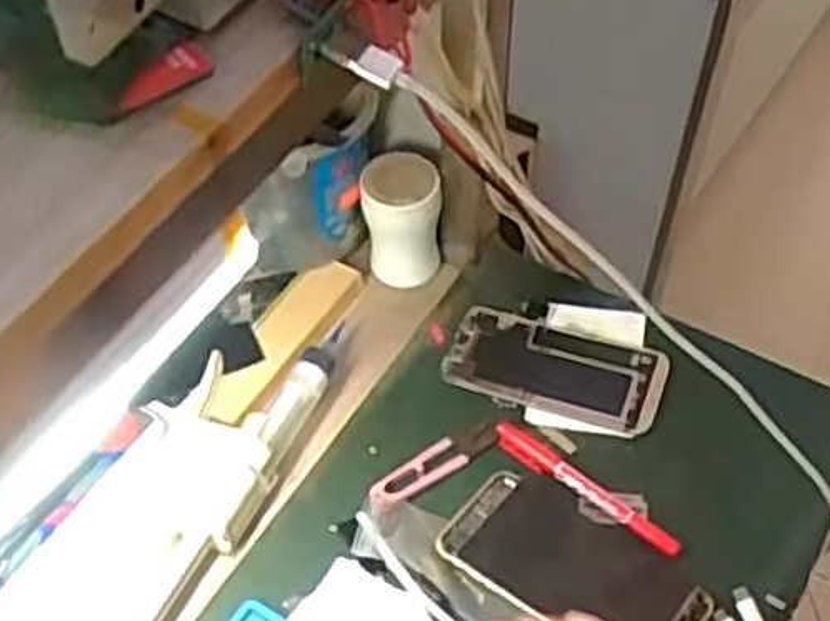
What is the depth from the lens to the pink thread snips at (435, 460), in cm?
66.8
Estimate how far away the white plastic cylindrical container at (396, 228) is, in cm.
73.3
